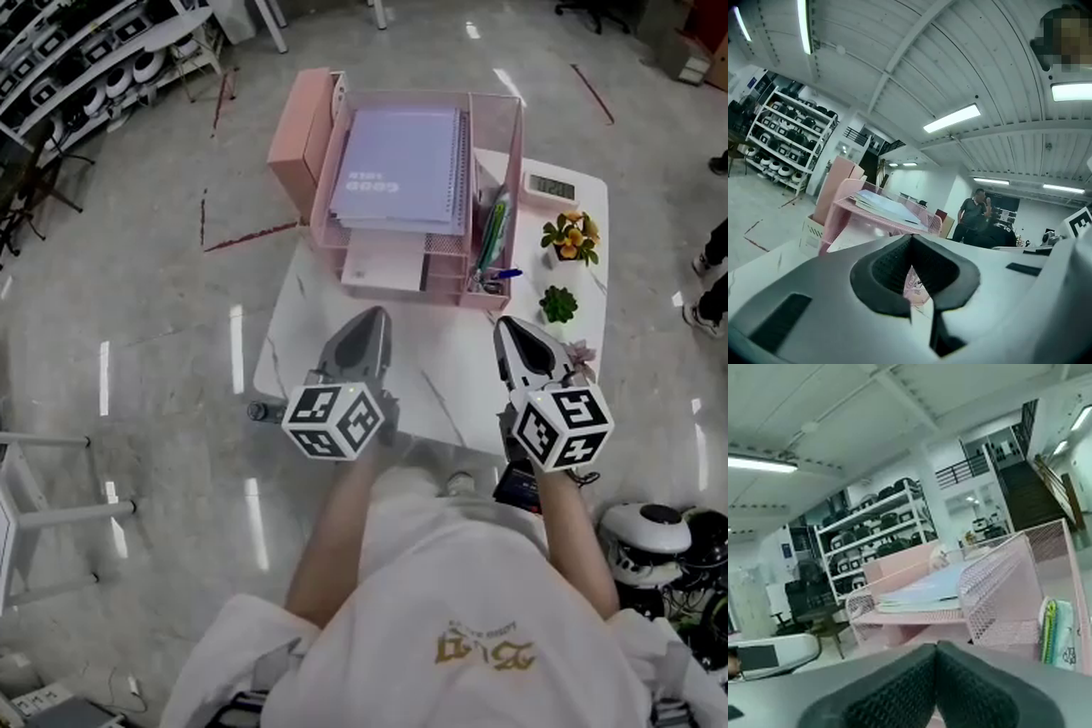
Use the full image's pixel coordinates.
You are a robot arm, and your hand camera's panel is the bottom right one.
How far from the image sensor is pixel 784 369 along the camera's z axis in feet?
4.975

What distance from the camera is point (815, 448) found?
3002 millimetres

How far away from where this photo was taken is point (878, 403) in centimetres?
243.0

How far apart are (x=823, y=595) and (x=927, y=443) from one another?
3278mm

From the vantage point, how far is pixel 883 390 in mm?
2209

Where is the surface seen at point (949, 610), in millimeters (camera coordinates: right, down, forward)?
(45, 76, 252)

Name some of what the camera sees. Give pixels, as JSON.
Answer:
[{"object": "organizer", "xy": [1017, 582]}]

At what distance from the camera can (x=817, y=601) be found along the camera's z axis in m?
3.923

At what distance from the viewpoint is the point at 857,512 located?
347.2 centimetres

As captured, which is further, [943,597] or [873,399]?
[873,399]

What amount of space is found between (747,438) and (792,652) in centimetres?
309.8

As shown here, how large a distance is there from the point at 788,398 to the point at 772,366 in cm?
45.5

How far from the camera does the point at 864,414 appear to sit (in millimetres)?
2569

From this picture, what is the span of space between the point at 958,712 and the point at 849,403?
2902mm

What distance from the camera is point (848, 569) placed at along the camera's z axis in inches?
149.27

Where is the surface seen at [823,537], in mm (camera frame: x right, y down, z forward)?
(-1554, -147, 3905)

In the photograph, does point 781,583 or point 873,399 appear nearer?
point 873,399
